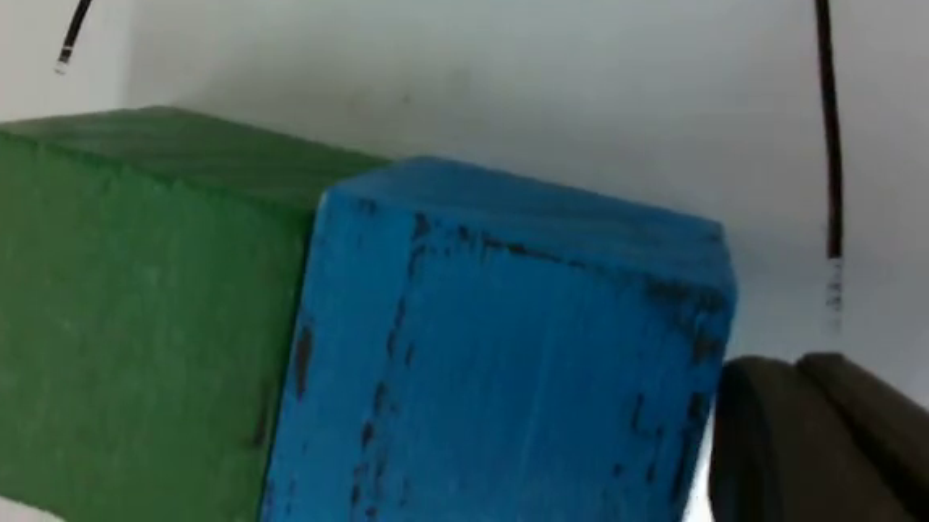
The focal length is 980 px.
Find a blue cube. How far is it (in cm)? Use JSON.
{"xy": [506, 356], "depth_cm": 11.6}
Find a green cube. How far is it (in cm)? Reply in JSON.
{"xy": [138, 238], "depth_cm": 12.9}
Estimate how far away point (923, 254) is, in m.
0.151
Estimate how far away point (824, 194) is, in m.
0.154
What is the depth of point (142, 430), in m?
0.131
